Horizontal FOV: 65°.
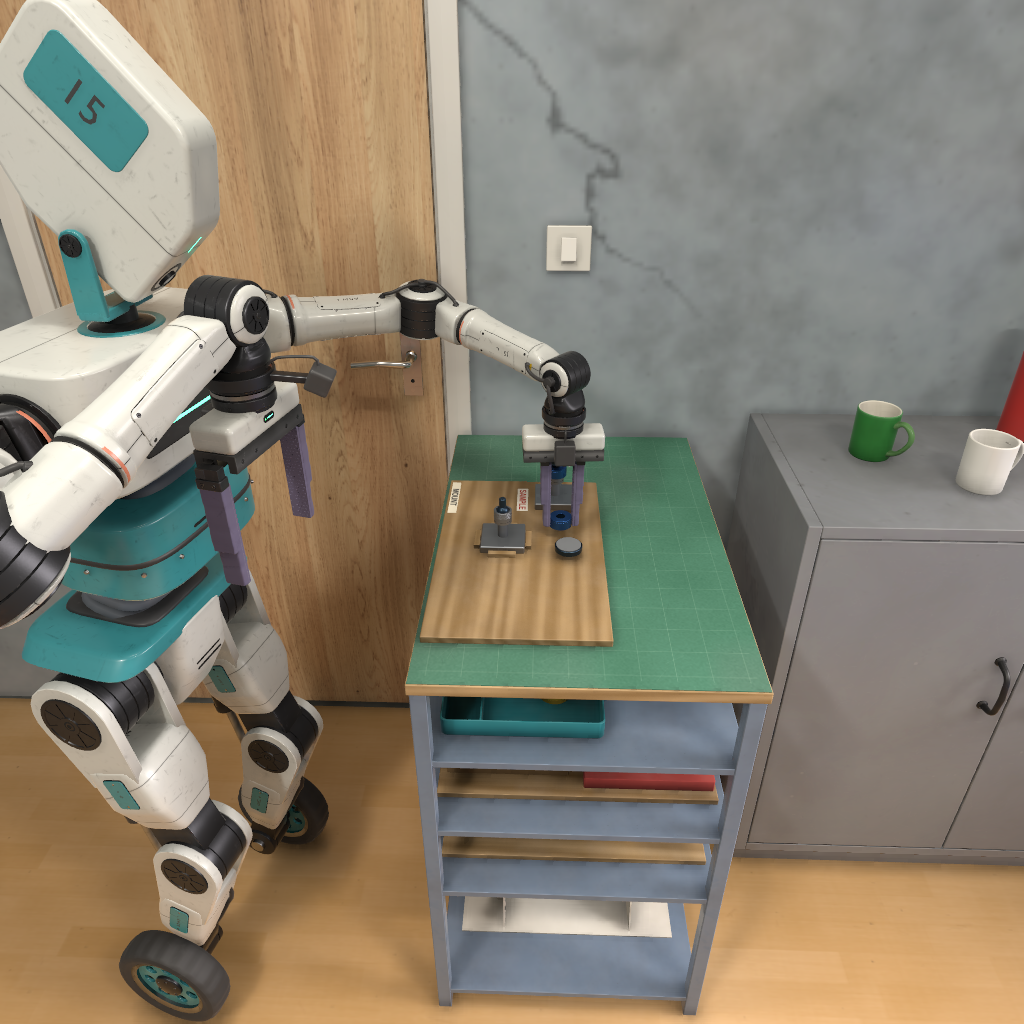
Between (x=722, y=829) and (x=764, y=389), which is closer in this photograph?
(x=722, y=829)

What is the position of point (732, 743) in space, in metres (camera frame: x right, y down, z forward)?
(0.333, 0.350, 1.200)

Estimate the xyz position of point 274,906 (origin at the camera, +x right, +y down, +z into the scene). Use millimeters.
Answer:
(-510, 848, 1708)

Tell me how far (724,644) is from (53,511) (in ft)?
2.877

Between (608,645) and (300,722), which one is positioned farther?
(300,722)

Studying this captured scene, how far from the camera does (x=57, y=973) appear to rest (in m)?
1.590

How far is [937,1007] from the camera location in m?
1.530

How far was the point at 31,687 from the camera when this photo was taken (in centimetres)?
222.4

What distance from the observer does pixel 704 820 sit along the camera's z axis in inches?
50.06

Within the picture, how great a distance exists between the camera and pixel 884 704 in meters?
1.530

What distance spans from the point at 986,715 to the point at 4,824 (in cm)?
217.6

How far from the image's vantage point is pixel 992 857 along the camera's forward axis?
177.3 cm

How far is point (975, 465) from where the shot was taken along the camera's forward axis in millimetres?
1390

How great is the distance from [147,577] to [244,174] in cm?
85.3

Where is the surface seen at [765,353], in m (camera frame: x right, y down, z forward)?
(0.522, -0.327, 1.638)

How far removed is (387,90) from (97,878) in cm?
174.8

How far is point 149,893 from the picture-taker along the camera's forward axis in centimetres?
173.5

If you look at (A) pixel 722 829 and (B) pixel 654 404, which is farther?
(B) pixel 654 404

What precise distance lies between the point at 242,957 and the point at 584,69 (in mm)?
1820

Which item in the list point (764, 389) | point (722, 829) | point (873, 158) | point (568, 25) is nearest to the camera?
point (722, 829)

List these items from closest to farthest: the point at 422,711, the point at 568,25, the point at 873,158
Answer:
the point at 422,711 → the point at 568,25 → the point at 873,158

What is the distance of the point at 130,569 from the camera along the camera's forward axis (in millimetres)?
1020

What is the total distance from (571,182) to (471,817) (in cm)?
113.5
